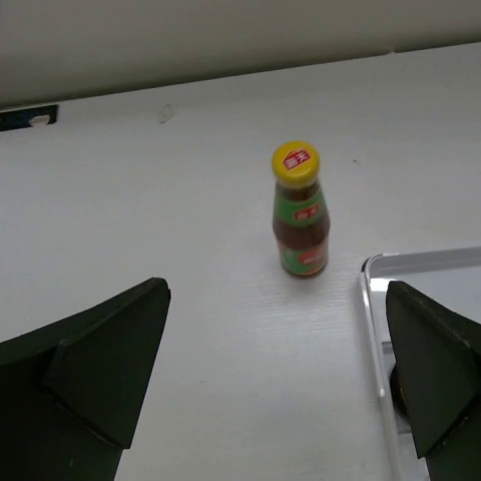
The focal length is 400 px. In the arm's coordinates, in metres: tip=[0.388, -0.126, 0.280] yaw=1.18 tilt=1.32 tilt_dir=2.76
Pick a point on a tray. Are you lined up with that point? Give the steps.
Tray: pixel (372, 291)
Where the gripper would land if it went straight down: (294, 374)
Offset right in the image ≈ 0.081 m
Offset up in the image ≈ 0.082 m
Image right, in the arm's axes = (cos(yaw), sin(yaw)) = (cos(1.18), sin(1.18)) = (0.381, 0.925)
Image up, in the arm's axes = (-sin(yaw), cos(yaw)) = (-0.925, 0.381)
Move = offset right × image right + offset up × image up = 0.081 × (0.381, 0.925) + 0.082 × (-0.925, 0.381) = (-0.045, 0.106) m
Target = tip + move = (0.388, -0.126) + (-0.045, 0.106) = (0.343, -0.020) m
Length of the move = √((-0.045)² + 0.106²) = 0.115 m
Lined up (within 0.02 m)? 0.115 ≥ 0.02, so no
